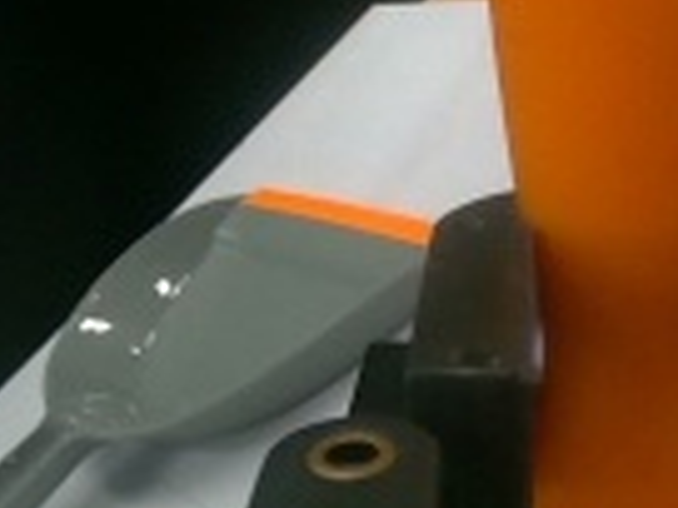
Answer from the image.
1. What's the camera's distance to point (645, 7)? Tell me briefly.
From the lens, point (645, 7) is about 8.0 centimeters away.
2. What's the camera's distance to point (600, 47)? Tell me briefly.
From the lens, point (600, 47) is about 8.2 centimeters away.
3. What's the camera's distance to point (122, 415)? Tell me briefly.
From the lens, point (122, 415) is about 46.8 centimeters away.
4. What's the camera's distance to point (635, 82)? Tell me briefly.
From the lens, point (635, 82) is about 8.3 centimeters away.
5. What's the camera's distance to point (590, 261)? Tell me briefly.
From the lens, point (590, 261) is about 9.0 centimeters away.
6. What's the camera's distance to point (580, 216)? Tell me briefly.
From the lens, point (580, 216) is about 8.9 centimeters away.
